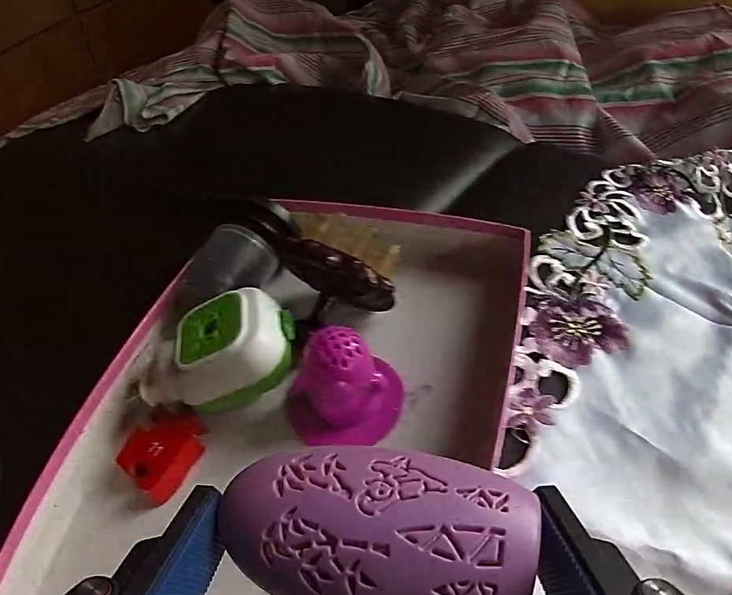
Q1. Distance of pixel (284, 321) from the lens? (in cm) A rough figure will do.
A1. 22 cm

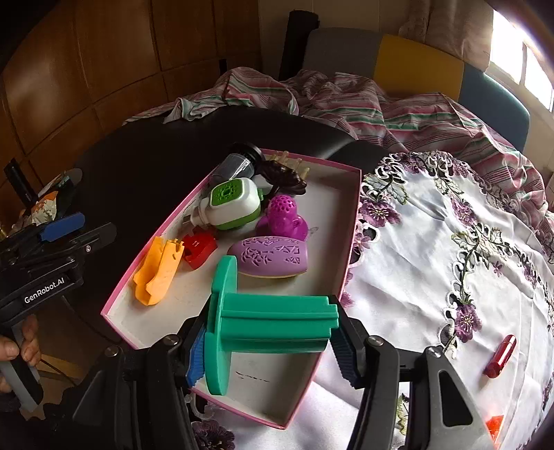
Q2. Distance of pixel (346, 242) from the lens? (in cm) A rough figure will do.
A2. 21 cm

